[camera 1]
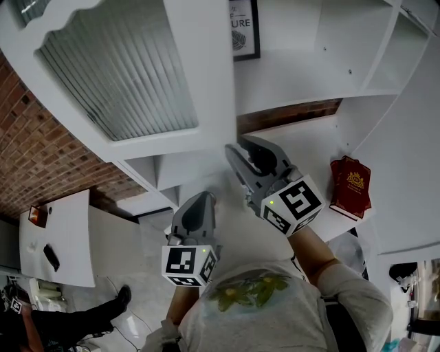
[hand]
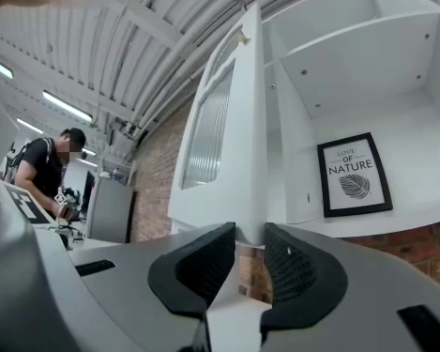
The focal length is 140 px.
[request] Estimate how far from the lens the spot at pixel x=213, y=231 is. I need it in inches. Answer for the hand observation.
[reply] 4.1
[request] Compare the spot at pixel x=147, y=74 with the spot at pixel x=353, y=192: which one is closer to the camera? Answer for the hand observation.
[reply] spot at pixel x=353, y=192
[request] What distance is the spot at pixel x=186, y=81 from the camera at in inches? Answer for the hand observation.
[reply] 51.0
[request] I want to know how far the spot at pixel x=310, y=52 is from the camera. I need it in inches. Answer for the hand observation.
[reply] 6.8
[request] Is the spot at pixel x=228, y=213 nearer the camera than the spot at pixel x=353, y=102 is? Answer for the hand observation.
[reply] yes
